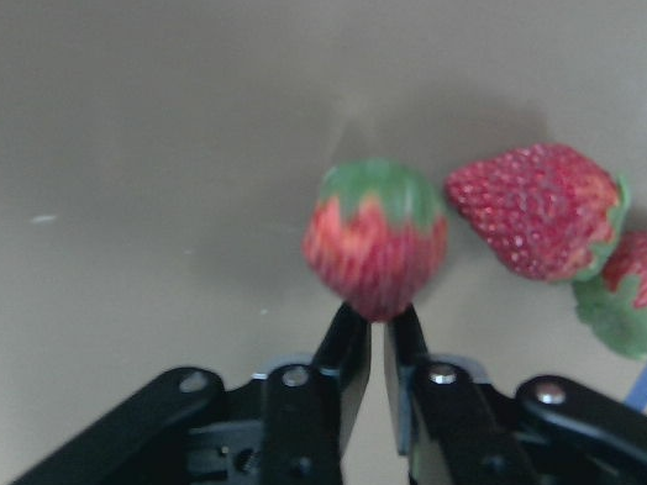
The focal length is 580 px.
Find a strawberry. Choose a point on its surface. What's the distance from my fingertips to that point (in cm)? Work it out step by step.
Where the fingertips would meet: at (370, 334), depth ≈ 15.9 cm
Strawberry: at (375, 232), depth ≈ 12.1 cm
Ahead = object depth − fingertip depth = 12.1 − 15.9 = -3.8 cm
Right of the fingertips ≈ -0.2 cm
Down from the fingertips ≈ -3.1 cm
Total distance = √(ahead² + right² + down²) = √((-3.8)² + (-0.2)² + (-3.1)²) = 4.9 cm
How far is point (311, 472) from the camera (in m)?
0.079
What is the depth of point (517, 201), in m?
0.128
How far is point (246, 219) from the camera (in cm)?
14.7
